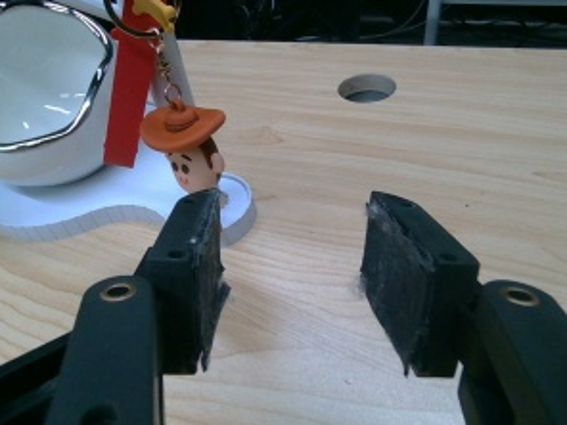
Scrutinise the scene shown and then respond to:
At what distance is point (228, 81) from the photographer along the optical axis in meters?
0.416

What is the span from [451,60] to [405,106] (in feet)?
0.277

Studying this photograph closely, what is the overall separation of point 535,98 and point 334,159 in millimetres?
164

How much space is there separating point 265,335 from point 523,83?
292 mm

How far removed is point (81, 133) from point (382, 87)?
0.837 ft

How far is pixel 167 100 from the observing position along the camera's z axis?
0.634ft

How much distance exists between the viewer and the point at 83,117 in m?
0.256

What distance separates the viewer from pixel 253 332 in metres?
0.215

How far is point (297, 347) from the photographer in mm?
206

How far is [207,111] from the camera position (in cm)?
19.3

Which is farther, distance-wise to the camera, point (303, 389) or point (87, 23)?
point (87, 23)

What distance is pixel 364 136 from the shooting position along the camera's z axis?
320 millimetres

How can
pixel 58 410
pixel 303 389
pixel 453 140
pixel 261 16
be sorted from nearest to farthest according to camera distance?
pixel 58 410 < pixel 303 389 < pixel 453 140 < pixel 261 16

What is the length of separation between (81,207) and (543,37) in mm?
1899

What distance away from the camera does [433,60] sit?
0.387 meters

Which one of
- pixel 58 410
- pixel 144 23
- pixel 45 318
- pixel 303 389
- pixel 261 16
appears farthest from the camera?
pixel 261 16

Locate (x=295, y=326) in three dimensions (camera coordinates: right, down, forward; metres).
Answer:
(0.006, 0.058, 0.215)

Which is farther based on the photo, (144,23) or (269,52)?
(269,52)

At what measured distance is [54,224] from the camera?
0.911 feet

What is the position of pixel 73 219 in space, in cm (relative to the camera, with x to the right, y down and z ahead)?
(-14.5, 0.5, 27.9)

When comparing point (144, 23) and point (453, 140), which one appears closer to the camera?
point (144, 23)

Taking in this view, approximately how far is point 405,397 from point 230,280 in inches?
4.26

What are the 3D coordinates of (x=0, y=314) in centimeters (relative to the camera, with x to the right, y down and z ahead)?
(-17.2, 6.2, 24.3)
